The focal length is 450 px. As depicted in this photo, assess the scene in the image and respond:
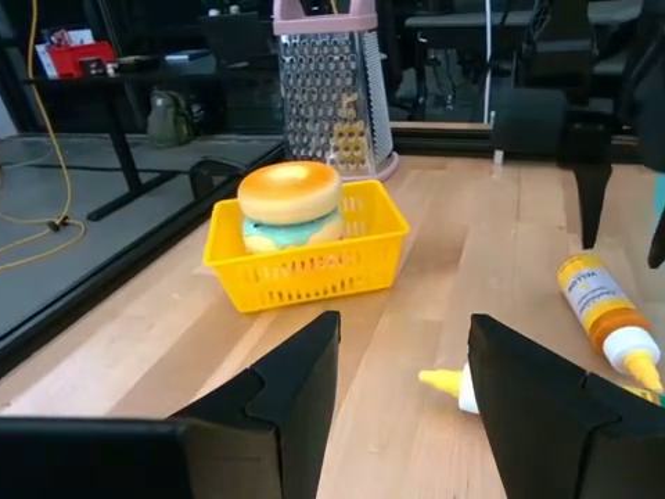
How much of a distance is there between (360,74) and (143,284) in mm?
329

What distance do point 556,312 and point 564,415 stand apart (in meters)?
0.291

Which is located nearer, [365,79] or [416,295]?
[416,295]

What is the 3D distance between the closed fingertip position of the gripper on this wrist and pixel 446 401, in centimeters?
17.8

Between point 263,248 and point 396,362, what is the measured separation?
13.2 centimetres

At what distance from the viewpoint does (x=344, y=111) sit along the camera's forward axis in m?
0.541

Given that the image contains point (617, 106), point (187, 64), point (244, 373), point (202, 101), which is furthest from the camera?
point (202, 101)

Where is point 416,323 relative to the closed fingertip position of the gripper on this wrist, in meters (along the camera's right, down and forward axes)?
(0.045, 0.034, 0.218)

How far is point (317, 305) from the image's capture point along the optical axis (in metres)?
0.360

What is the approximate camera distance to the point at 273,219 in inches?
13.16

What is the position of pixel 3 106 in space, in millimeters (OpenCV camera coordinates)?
(-2763, -1206, 3928)

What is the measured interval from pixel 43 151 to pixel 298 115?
3999 mm

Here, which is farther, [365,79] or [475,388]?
[365,79]

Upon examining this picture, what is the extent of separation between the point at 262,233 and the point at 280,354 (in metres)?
0.273

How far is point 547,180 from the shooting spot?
525mm

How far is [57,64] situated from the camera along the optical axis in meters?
2.217

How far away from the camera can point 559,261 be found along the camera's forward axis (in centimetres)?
37.7

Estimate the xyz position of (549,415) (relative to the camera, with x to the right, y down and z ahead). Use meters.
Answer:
(0.033, 0.025, 0.066)

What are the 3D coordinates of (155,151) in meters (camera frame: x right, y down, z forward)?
(-1.360, -0.754, 3.553)

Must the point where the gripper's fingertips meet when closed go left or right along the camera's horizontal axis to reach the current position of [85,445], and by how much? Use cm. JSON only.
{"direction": "left", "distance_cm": 3.7}

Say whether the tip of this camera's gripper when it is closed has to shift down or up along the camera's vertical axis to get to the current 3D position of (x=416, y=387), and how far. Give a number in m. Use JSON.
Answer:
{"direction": "down", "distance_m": 0.066}

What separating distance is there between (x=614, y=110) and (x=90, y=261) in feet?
7.555

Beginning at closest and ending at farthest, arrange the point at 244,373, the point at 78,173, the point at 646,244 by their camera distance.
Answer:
the point at 244,373 < the point at 646,244 < the point at 78,173

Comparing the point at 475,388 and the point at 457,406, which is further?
the point at 457,406

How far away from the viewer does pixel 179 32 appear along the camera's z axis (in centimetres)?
343.2

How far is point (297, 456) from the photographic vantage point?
67mm

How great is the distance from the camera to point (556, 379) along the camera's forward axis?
6.9 cm
